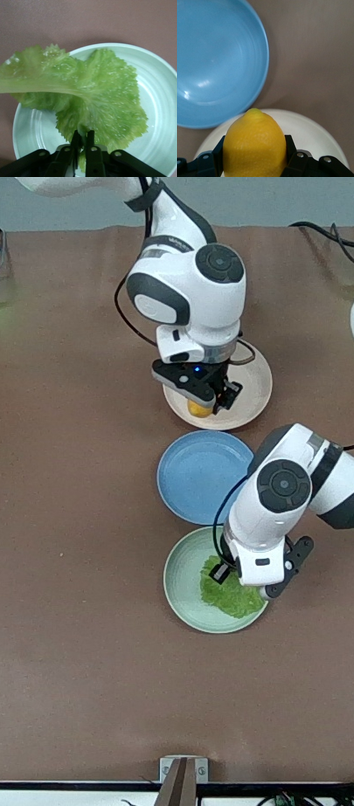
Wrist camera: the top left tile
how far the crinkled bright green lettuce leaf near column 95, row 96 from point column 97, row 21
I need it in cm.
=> Roughly 8.2 centimeters in a straight line.
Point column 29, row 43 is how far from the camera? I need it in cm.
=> 15.4 centimeters or so.
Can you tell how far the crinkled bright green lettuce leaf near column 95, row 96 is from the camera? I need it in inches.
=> 5.9 inches.
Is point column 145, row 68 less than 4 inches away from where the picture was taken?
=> no
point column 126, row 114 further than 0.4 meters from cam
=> no
